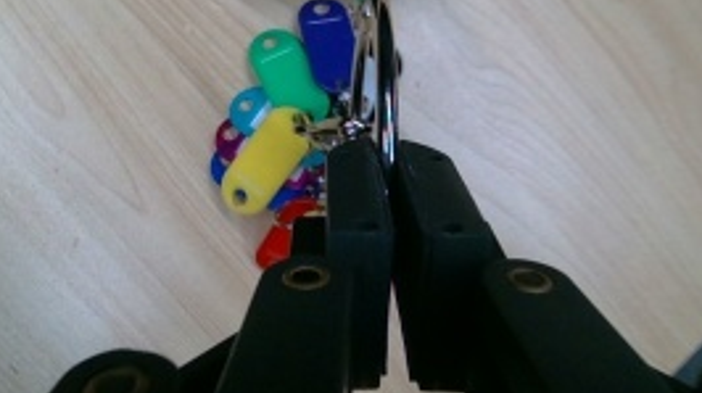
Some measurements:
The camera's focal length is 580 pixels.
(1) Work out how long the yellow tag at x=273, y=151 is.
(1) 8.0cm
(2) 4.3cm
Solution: (2)
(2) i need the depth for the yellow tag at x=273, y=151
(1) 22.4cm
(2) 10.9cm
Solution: (1)
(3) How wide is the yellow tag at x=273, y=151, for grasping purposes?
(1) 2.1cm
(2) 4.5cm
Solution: (1)
